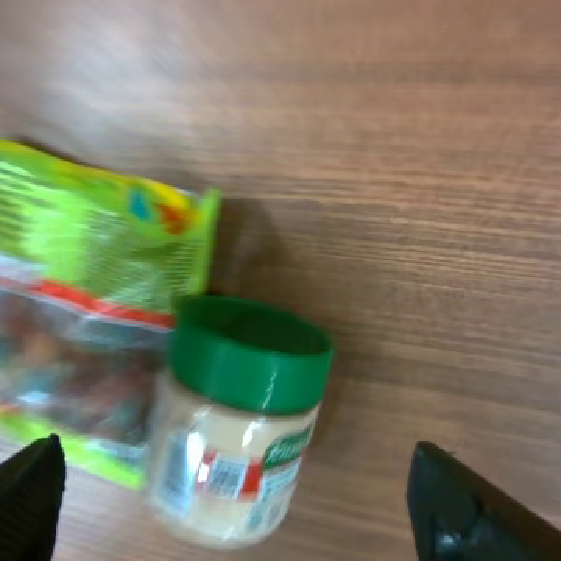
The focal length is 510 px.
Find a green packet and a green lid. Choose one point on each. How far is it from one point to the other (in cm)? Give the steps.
Green packet: pixel (75, 254), depth ~ 23.6 cm
Green lid: pixel (251, 352), depth ~ 17.8 cm
Gap across the image ~ 8.8 cm
Depth gap = 23.6 - 17.8 = 5.8 cm
Total distance = sqrt(gap across the image**2 + depth gap**2) = sqrt(8.8**2 + 5.8**2) = 10.5 cm
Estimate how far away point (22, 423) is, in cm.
25.0
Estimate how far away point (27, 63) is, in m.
0.252
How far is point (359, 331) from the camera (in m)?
0.231
